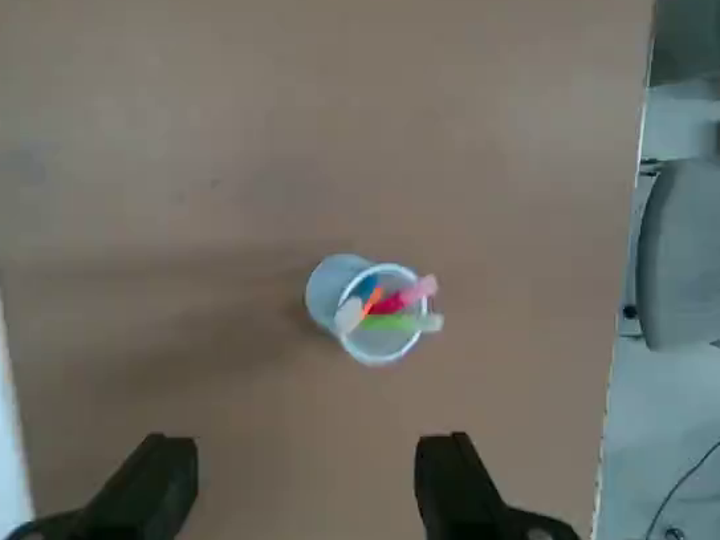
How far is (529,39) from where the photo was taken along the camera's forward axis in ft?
1.952

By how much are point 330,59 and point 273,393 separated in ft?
1.116

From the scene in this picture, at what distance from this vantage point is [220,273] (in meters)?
0.487

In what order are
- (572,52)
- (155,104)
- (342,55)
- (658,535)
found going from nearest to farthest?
(155,104) < (342,55) < (572,52) < (658,535)

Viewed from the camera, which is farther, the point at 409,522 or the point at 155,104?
the point at 409,522

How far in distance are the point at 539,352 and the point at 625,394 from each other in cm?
151.4

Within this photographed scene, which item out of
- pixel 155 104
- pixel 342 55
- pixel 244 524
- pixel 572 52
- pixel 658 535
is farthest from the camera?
pixel 658 535

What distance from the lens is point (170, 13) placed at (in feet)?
1.429

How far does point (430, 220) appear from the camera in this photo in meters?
0.577

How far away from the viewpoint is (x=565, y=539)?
9.2 centimetres

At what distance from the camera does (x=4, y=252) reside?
40.9 cm

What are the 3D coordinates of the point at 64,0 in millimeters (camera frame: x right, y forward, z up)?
(-235, 402, 214)

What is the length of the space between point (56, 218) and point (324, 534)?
441mm

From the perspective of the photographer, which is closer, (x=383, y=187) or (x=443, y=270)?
(x=383, y=187)

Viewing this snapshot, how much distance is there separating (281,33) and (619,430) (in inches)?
78.78

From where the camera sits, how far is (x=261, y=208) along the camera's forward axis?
19.47 inches

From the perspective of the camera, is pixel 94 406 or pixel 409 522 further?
pixel 409 522

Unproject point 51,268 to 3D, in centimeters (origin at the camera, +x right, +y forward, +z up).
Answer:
(-26.3, 42.5, 0.1)

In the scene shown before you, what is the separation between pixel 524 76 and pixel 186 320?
1.512 ft

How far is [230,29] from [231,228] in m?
0.178

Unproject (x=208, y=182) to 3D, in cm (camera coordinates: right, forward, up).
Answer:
(-14.0, 47.0, 8.1)

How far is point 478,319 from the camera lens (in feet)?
2.056

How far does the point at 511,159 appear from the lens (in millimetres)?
610
